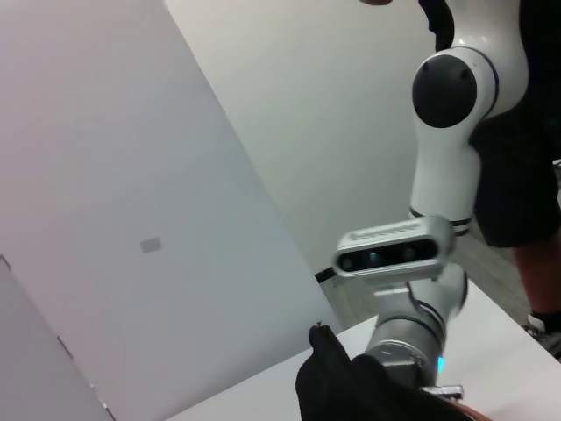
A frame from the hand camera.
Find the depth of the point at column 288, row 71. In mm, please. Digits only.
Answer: 2368
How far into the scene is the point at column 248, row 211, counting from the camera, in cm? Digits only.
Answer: 86.4
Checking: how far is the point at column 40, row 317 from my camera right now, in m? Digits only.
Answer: 0.843
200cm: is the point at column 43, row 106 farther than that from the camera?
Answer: No.
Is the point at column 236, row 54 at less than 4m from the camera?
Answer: Yes.
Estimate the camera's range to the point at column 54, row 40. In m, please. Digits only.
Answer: 0.788
